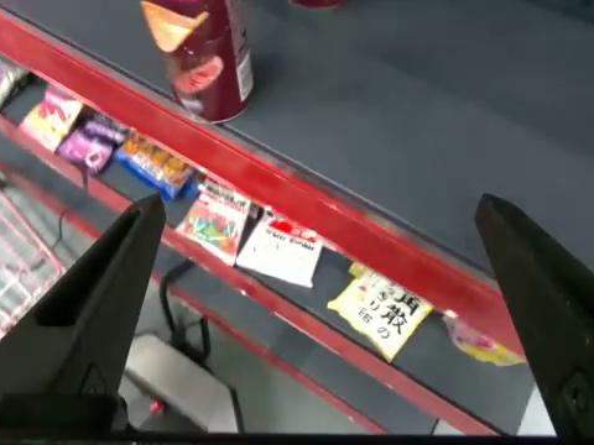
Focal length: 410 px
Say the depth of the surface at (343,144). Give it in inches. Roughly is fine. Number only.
12
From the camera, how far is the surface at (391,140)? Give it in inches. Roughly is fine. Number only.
12
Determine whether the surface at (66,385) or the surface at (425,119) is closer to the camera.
surface at (66,385)
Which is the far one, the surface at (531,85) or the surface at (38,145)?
surface at (38,145)
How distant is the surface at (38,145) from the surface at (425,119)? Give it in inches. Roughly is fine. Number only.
32
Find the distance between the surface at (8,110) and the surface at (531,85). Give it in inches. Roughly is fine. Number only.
39
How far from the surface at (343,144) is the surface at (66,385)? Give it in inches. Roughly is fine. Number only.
10
